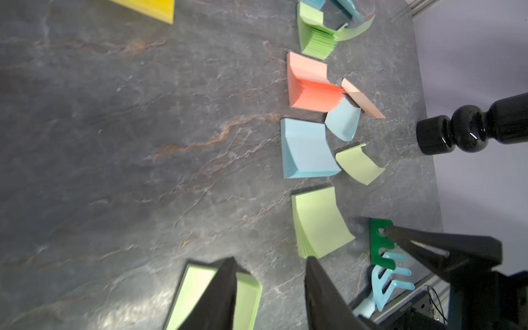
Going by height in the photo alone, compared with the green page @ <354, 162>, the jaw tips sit lower.
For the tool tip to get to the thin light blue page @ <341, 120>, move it 131 mm to the right, 4 mm up and 255 mm forward.
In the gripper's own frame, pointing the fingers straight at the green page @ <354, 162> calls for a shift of 152 mm to the right and 54 mm down.
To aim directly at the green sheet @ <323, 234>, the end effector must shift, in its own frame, down.
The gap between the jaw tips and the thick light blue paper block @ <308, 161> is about 163 mm.
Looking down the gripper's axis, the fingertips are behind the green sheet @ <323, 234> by 113 mm.
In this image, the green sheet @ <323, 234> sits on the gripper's right.
